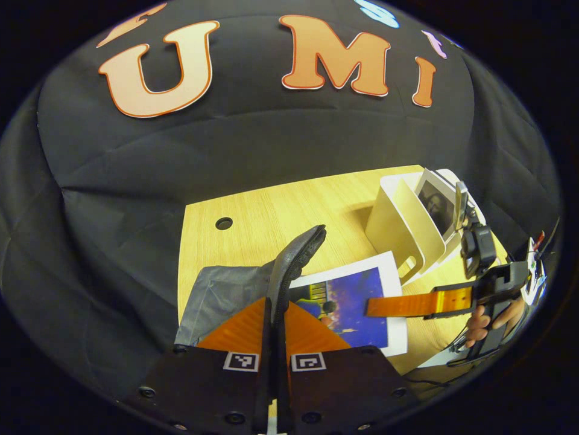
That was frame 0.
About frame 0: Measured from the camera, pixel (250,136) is 532 millimetres away.
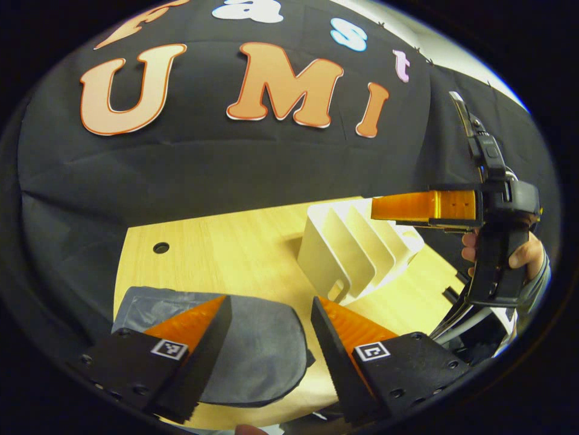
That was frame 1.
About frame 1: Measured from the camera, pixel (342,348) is 71 millimetres away.
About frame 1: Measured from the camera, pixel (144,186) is 496 millimetres away.
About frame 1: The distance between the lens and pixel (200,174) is 575 millimetres.
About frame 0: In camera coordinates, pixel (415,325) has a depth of 321 millimetres.
